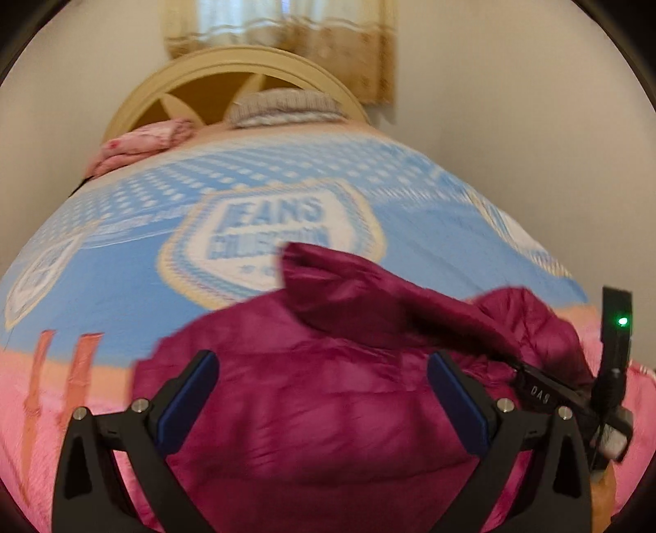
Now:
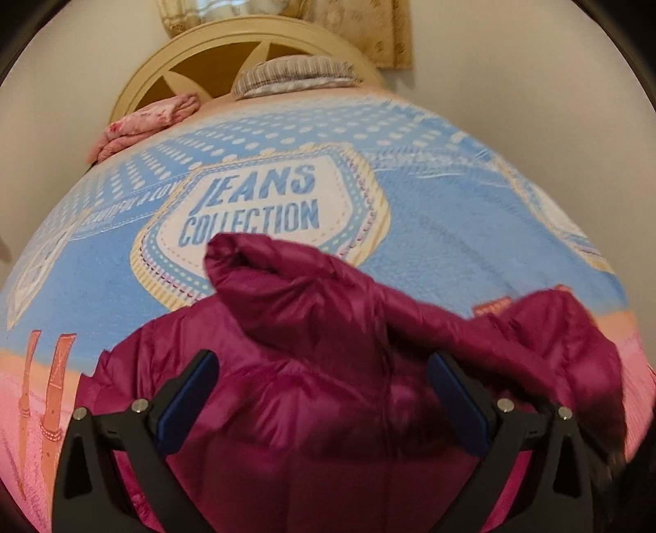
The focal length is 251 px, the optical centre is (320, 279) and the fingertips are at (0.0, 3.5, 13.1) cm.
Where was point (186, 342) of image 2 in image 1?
[248, 328]
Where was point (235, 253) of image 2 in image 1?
[299, 256]
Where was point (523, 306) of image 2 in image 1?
[488, 298]
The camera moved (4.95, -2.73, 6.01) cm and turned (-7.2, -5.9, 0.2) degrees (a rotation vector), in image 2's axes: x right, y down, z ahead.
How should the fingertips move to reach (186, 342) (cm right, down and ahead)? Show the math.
In image 1: (248, 328)
Lens distortion: too large to triangulate
Depth ≈ 15.3 cm
Right of the camera ≈ -9.4 cm
Down from the camera ≈ 4.4 cm
Offset = (right, down, depth) - fingertips = (-9.4, 4.4, 15.3) - (0.0, 3.5, 13.1) = (-9.4, 0.9, 2.2) cm
Between the fingers? no
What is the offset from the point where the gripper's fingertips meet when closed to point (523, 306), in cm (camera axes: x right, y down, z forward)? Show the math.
In image 1: (488, 298)
Lens distortion: too large to triangulate
Depth ≈ 14.4 cm
Right of the camera ≈ 15.5 cm
Down from the camera ≈ 2.1 cm
Offset = (right, down, depth) - fingertips = (15.5, 2.1, 14.4) - (0.0, 3.5, 13.1) = (15.5, -1.4, 1.3) cm
Between the fingers? no
